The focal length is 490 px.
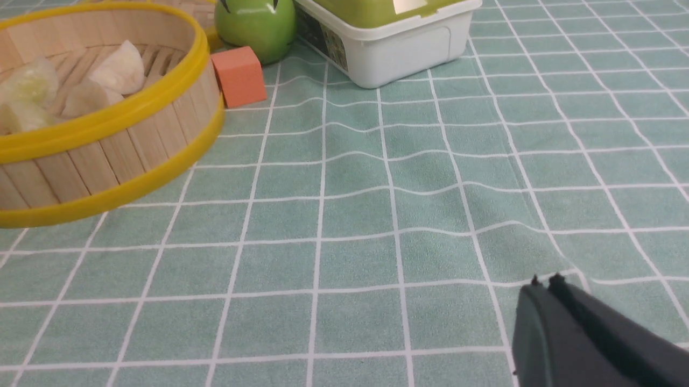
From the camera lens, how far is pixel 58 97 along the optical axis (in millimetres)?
392

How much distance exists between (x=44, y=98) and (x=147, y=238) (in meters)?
0.16

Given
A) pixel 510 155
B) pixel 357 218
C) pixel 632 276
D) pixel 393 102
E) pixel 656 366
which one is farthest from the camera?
pixel 393 102

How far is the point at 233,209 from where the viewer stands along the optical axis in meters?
0.33

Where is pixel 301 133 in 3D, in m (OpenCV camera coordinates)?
(-0.043, -0.055, 0.388)

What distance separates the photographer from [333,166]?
0.35 metres

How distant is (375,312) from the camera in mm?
260

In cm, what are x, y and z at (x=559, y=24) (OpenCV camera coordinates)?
(21.0, -18.3, 50.4)

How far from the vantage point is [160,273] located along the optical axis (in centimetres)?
28.9

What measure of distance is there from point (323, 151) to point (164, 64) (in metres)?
0.17

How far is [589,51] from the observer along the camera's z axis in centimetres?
45.6

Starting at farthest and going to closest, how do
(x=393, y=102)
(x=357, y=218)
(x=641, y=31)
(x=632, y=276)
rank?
(x=641, y=31) > (x=393, y=102) > (x=357, y=218) > (x=632, y=276)

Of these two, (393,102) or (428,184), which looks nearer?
(428,184)

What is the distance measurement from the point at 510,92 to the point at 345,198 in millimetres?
186

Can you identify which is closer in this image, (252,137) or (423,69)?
(252,137)

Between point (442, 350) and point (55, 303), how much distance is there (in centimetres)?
21.6

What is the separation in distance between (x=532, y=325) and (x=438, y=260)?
0.19 meters

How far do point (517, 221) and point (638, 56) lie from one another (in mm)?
257

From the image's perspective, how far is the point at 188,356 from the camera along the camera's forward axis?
0.812ft

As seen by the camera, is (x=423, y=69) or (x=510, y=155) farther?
(x=423, y=69)

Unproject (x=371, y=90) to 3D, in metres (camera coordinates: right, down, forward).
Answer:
(0.015, -0.100, 0.431)

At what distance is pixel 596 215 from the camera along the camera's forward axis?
0.990 feet

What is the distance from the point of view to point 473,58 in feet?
1.51
